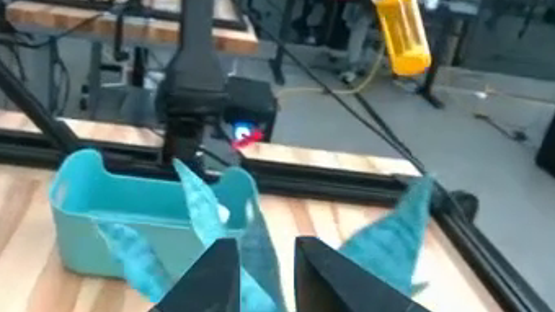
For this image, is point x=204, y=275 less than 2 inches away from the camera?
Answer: No
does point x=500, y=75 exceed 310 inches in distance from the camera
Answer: No
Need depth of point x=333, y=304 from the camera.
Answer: 3.1 inches
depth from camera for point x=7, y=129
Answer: 28.7 inches
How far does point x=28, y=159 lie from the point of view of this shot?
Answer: 26.7 inches
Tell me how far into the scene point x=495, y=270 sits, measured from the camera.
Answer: 25.6 inches
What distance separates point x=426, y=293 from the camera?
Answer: 23.6 inches
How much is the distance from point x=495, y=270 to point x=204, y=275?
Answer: 24.9 inches
